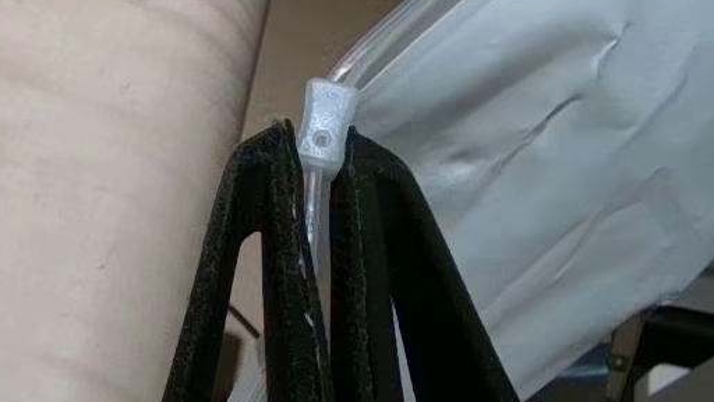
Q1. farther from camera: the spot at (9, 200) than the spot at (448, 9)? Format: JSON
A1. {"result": true}

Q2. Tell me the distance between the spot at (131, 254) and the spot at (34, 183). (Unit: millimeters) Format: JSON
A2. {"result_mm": 42}

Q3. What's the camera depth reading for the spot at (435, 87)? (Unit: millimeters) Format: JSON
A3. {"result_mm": 140}

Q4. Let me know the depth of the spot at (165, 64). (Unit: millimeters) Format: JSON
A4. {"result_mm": 330}

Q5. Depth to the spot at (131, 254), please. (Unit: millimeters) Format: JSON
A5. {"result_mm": 294}

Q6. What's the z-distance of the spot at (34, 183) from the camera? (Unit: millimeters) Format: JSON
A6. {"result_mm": 294}

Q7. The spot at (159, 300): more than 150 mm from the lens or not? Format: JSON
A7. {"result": true}

